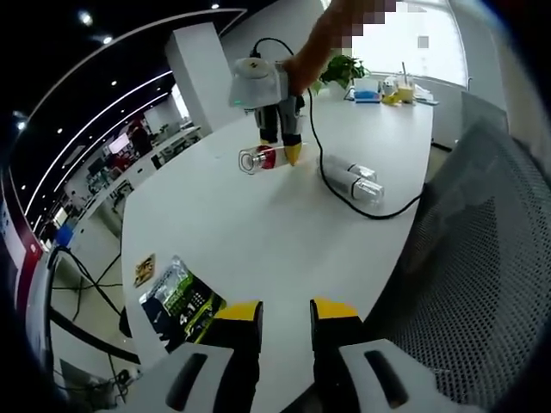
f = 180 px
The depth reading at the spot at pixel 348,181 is 26.0 cm.
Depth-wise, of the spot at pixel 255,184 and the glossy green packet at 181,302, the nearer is the glossy green packet at 181,302.
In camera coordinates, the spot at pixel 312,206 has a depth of 27.6 cm.
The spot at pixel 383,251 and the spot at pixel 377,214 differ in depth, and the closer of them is the spot at pixel 383,251.
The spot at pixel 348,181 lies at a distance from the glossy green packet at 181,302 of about 30.0 cm.
